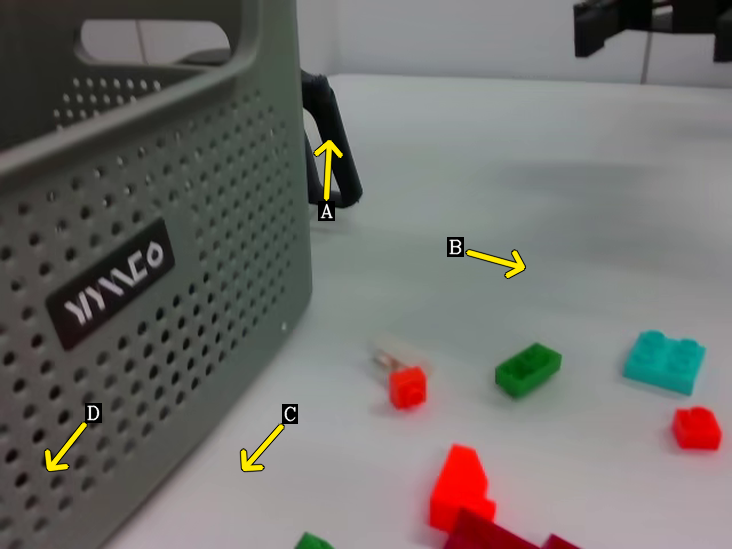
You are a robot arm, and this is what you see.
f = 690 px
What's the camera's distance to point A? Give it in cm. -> 46.9 cm.
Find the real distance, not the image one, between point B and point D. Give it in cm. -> 30.8 cm.
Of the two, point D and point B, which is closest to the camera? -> Point D.
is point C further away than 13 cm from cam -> Yes.
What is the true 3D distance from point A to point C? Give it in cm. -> 24.2 cm.
